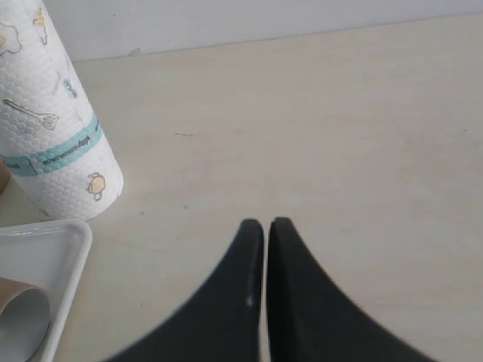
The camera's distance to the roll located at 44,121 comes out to 33.5cm.
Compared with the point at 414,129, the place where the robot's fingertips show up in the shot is lower.
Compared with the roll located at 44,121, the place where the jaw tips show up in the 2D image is lower.
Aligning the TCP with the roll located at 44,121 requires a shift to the left.
